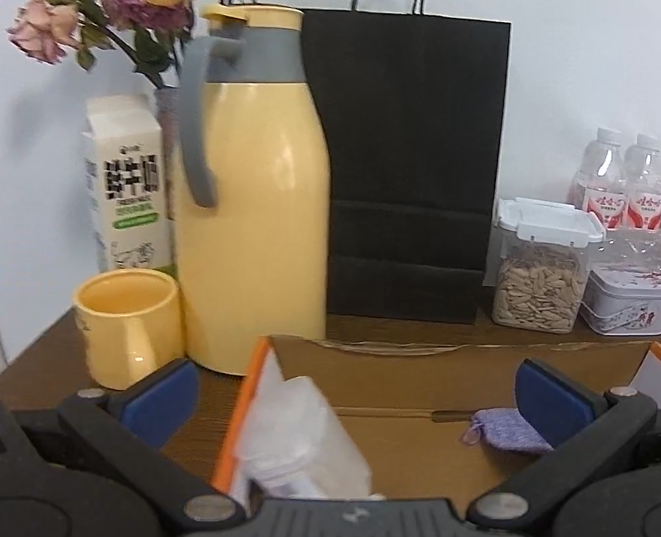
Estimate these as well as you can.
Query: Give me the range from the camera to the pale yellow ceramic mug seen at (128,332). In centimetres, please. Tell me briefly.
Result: 36.5 cm from the camera.
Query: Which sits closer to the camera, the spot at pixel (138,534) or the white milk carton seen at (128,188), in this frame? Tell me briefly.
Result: The spot at pixel (138,534) is closer.
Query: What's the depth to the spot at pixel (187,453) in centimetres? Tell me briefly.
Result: Around 34.4 cm.
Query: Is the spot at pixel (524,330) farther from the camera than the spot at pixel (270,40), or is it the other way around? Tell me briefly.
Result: Looks like the spot at pixel (524,330).
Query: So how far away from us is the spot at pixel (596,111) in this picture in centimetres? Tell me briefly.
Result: It's roughly 55.2 cm from the lens.
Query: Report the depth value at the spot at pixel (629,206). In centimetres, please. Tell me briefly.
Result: It's about 54.6 cm away.
